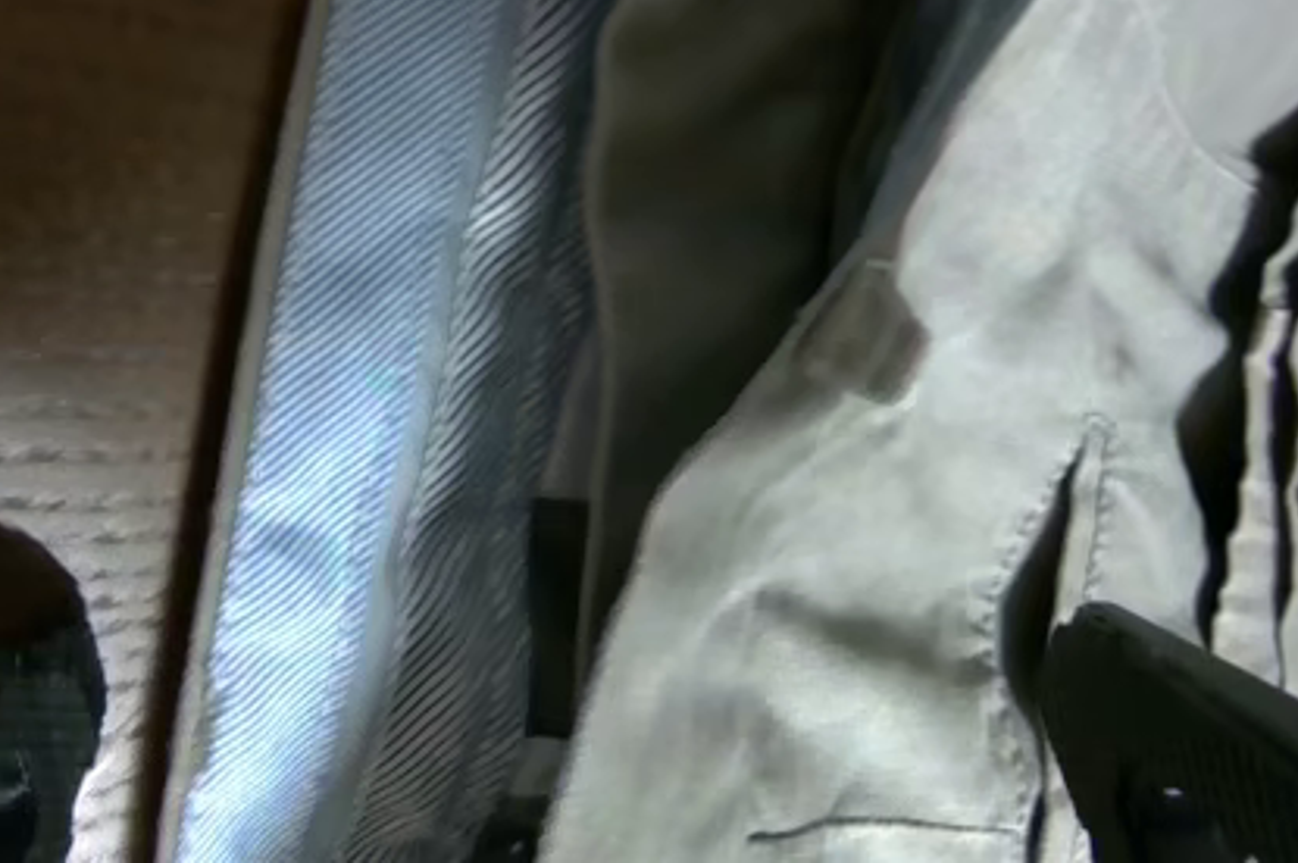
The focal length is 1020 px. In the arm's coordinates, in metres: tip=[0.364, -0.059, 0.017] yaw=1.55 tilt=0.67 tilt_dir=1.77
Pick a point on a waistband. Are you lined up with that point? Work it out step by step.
Waistband: pixel (395, 367)
Where the gripper would land if lowered vertically: (565, 662)
Gap right in the picture ~ -0.003 m
Gap up in the picture ~ 0.023 m
Picture right, in the arm's axes = (cos(yaw), sin(yaw)) = (cos(1.55), sin(1.55)) = (0.021, 1.000)
Picture up, in the arm's axes = (-sin(yaw), cos(yaw)) = (-1.000, 0.021)
Move = gap right * picture right + gap up * picture up = -0.003 * (0.021, 1.000) + 0.023 * (-1.000, 0.021) = (-0.023, -0.003) m
New position = tip + move = (0.364, -0.059) + (-0.023, -0.003) = (0.341, -0.062) m
Length of the move = sqrt((-0.023)**2 + (-0.003)**2) = 0.023 m
Lined up (within 0.02 m)? 0.023 >= 0.02, so no
